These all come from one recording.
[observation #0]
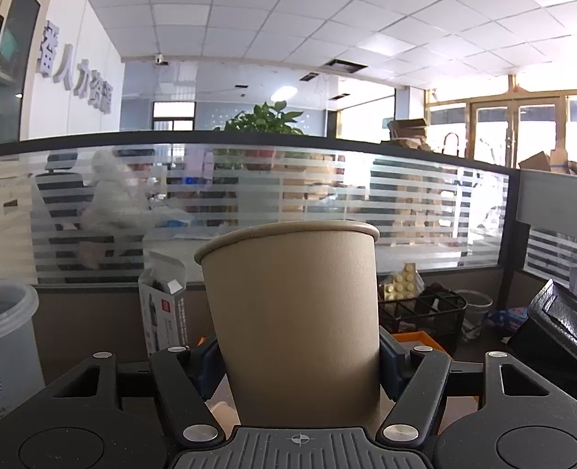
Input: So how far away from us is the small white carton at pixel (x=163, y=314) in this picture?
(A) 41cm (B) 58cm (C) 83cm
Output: A
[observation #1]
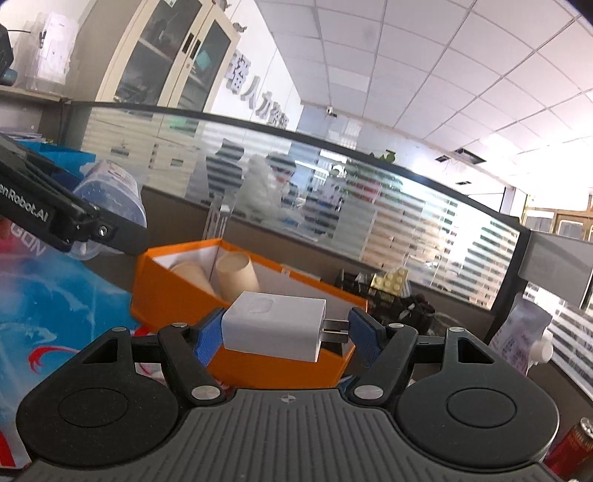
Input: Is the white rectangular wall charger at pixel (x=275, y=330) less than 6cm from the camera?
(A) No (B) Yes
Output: A
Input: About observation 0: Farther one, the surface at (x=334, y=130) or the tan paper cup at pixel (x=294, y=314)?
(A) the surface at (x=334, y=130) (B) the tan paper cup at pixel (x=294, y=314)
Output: A
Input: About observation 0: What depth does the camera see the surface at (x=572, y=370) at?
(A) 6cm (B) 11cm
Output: B
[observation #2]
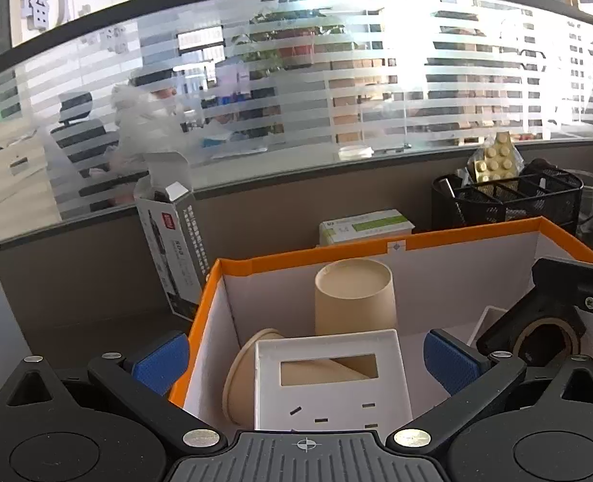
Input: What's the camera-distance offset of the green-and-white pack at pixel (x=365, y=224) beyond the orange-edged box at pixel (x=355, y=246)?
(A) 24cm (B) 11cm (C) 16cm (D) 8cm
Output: B
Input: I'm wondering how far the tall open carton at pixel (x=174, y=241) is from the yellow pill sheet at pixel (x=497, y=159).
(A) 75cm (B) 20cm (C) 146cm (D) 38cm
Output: D
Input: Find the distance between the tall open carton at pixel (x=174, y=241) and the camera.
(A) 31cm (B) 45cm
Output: A
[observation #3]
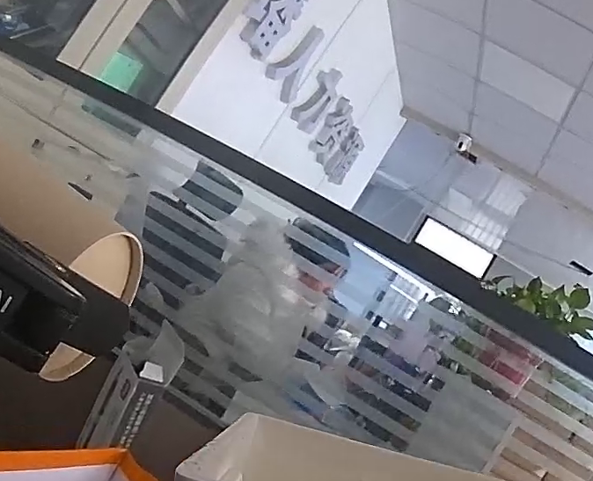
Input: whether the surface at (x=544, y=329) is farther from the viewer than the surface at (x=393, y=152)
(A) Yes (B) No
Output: B
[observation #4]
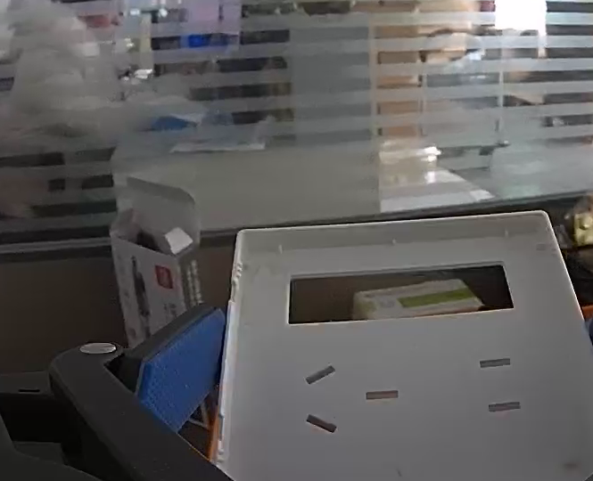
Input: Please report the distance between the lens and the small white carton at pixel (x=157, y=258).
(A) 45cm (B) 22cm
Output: A
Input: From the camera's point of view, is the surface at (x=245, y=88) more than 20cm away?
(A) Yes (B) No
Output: A
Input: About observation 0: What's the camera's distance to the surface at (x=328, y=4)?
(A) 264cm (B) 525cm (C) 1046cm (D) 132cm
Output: A
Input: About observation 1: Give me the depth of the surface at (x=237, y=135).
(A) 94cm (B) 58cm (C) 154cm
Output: B
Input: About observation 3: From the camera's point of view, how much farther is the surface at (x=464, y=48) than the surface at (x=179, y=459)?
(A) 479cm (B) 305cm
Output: B
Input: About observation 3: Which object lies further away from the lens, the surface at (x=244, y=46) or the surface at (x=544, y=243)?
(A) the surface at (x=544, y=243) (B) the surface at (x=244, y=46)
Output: A
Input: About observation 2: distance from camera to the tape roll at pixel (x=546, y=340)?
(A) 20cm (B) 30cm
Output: A
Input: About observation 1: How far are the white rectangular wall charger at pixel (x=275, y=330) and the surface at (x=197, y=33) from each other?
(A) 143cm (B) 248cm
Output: A
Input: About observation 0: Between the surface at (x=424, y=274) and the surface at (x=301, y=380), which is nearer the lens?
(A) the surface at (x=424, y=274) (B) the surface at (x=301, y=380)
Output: B
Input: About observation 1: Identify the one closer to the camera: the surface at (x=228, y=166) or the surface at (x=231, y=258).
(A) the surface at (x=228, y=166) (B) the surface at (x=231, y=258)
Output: B
